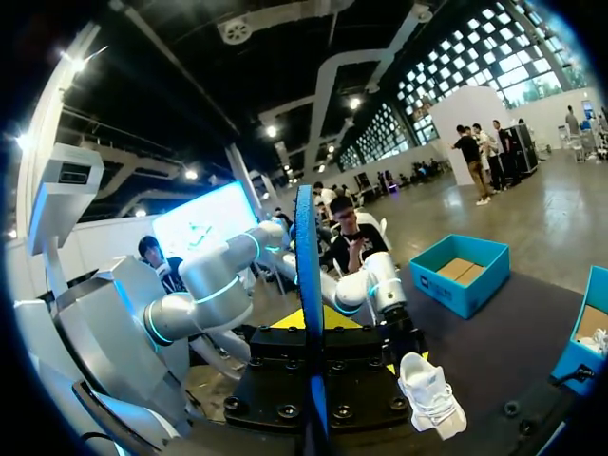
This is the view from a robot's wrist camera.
From the viewpoint of this photo, the surface at (427, 216) is 4.0 m away.
The depth of the surface at (388, 171) is 6.8 m.
The range from the camera to the surface at (396, 152) is 6.6 m.
Between the surface at (444, 198) and the surface at (348, 216), the lens is nearest to the surface at (348, 216).
From the viewpoint of this photo, the surface at (404, 323) is 0.5 m away.
The surface at (263, 140) sits 5.8 m from the camera.
